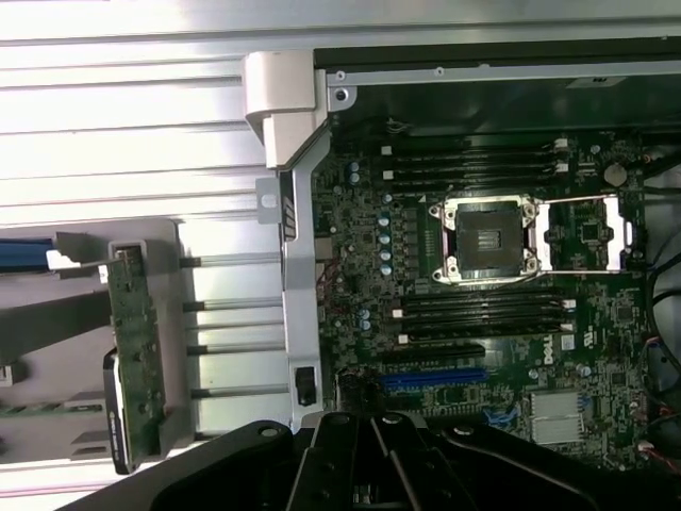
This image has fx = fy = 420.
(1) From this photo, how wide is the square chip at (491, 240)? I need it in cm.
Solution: 5.9
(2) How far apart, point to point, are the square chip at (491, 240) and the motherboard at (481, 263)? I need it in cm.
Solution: 2.2
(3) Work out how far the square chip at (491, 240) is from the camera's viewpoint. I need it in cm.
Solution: 36.0
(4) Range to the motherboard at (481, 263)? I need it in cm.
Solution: 36.0
